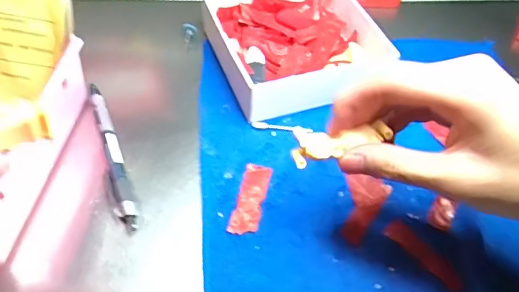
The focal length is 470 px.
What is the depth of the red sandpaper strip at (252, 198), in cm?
34.0
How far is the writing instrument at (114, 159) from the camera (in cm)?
35.4
